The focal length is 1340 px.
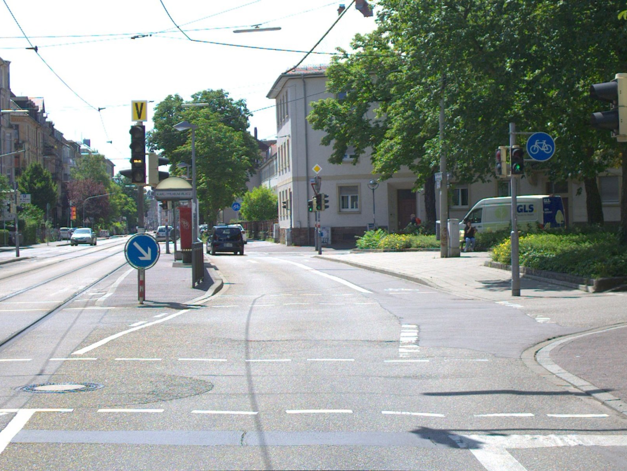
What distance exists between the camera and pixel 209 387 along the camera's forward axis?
12.6 m

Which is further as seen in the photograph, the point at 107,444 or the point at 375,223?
the point at 375,223

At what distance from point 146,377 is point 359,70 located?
60.2m

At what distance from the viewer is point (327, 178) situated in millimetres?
67567

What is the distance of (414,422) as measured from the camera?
10.5 metres

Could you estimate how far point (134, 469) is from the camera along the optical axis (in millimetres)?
8224

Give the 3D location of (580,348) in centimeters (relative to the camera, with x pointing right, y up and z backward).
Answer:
(337, -141, -1698)

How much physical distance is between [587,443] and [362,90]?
2500 inches

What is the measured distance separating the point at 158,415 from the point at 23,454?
1.99m

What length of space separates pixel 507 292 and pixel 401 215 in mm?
47861

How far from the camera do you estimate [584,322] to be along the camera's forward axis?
20.9 metres

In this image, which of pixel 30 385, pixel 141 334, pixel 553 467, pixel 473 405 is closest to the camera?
pixel 553 467

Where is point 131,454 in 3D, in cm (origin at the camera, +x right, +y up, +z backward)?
(-119, -142, -880)

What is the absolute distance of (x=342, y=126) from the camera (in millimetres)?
73641

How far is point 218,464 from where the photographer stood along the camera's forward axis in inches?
335

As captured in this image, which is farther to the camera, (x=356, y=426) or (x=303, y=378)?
(x=303, y=378)

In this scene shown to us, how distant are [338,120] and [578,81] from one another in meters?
43.6

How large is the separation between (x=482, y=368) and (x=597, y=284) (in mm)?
15205

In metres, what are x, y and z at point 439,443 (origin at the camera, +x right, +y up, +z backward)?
(0.88, -1.45, -9.47)

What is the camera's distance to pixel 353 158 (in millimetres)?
74004

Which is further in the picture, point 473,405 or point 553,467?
point 473,405

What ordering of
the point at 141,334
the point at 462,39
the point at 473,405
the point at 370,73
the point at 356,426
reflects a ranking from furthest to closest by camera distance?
the point at 370,73 > the point at 462,39 > the point at 141,334 > the point at 473,405 > the point at 356,426

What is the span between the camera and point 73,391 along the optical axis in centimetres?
1217
